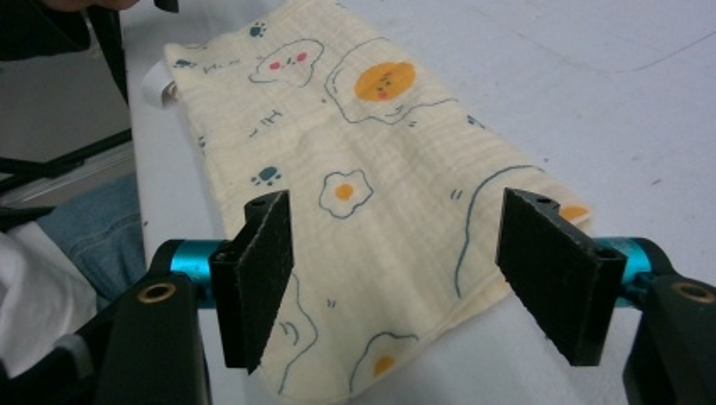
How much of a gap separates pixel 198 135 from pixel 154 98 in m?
0.08

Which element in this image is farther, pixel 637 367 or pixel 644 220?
pixel 644 220

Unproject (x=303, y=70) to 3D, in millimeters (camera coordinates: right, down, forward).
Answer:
(-37, -89, 248)

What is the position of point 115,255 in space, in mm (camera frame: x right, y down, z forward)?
(-206, 46, 310)

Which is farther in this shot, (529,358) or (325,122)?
(325,122)

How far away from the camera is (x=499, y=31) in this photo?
0.807 feet

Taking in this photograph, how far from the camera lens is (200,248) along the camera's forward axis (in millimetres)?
77

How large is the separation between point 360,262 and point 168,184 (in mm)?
138

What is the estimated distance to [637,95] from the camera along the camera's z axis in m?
0.19

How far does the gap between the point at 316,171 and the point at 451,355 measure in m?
0.11

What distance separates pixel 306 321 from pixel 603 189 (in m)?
0.14

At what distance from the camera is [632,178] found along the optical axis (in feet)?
0.53

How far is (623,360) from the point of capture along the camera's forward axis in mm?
120

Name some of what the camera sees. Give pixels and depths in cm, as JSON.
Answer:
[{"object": "cloth", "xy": [363, 144], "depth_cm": 19.3}]

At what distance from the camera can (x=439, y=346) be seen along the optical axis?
0.14m

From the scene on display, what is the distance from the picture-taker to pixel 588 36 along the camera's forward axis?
0.735 feet

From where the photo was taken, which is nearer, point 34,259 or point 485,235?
point 485,235

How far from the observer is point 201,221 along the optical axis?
7.80 inches
